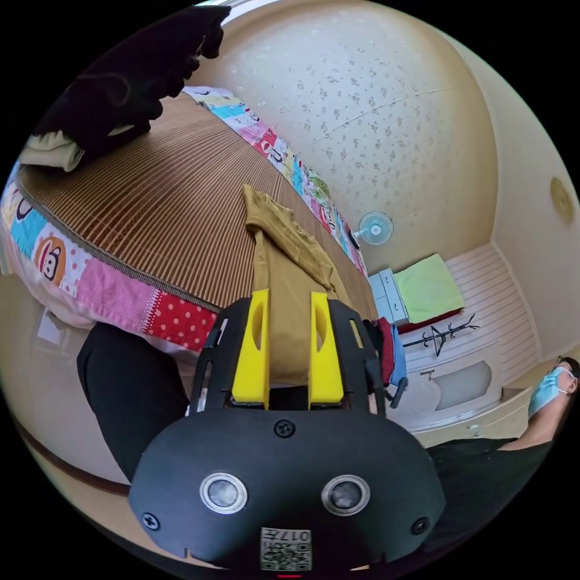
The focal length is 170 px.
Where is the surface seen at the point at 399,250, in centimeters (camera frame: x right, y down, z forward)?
(146.9, -61.6, 203.8)

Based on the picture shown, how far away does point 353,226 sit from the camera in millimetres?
1775

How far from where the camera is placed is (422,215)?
156.0cm

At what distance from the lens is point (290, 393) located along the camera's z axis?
0.567m

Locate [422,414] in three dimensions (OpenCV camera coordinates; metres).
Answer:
(1.715, 1.578, 1.520)

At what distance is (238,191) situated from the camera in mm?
418

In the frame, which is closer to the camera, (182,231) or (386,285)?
(182,231)

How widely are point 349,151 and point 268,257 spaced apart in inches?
58.83

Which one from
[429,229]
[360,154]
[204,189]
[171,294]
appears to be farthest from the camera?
[429,229]

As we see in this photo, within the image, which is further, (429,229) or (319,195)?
(429,229)

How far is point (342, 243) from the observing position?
1238 mm

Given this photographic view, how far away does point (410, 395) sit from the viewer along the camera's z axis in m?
1.732

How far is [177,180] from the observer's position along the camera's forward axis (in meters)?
0.262

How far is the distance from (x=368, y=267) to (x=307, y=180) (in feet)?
5.359

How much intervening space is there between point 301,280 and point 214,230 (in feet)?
0.926

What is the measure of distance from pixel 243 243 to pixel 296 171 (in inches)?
39.62

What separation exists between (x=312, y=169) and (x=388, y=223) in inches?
34.66

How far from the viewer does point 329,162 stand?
1.231m

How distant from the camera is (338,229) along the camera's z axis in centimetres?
128.1

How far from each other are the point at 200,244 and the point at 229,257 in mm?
65

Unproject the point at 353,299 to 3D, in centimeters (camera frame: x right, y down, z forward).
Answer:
(33.3, 2.6, 90.2)

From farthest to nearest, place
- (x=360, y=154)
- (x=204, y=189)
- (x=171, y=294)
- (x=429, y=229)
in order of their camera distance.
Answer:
(x=429, y=229)
(x=360, y=154)
(x=204, y=189)
(x=171, y=294)

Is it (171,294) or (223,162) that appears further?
(223,162)
